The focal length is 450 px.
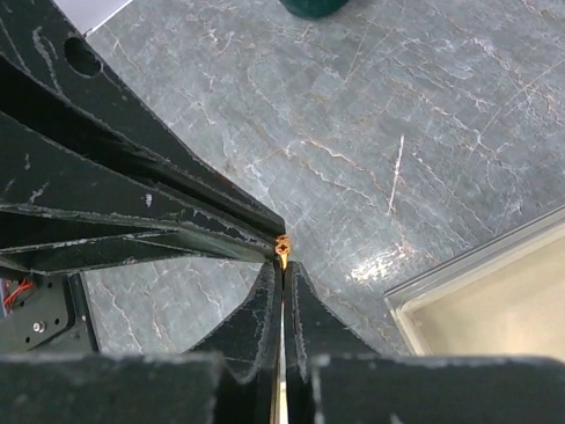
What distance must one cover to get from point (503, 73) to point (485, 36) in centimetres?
3.7

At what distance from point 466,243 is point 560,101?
0.124 meters

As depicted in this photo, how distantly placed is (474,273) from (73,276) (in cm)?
38.5

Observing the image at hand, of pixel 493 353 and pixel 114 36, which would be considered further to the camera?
pixel 114 36

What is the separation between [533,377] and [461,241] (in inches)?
12.19

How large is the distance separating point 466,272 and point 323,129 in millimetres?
190

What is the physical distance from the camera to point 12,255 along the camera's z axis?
13.1 cm

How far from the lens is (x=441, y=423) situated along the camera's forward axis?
3.1 cm

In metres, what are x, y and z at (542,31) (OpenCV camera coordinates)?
(0.199, -0.138, 0.339)

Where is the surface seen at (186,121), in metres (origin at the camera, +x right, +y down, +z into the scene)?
(-0.097, -0.092, 0.460)

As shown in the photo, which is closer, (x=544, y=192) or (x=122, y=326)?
(x=544, y=192)

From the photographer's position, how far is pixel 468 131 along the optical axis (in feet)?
1.120

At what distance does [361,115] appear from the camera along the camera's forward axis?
38.2 cm

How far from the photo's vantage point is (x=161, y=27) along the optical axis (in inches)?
20.29

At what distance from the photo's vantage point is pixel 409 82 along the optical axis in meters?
0.372

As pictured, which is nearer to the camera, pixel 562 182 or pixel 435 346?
pixel 435 346

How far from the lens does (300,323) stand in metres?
0.093

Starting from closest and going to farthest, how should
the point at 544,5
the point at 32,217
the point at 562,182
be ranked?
1. the point at 32,217
2. the point at 562,182
3. the point at 544,5

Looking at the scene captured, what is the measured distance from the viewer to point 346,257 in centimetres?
35.4

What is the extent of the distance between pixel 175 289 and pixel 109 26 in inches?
13.84

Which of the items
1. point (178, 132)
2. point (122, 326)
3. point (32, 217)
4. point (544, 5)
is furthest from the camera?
point (178, 132)

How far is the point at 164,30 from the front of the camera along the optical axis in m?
0.512

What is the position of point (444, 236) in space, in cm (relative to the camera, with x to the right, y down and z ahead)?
(11.8, 1.8, 32.8)
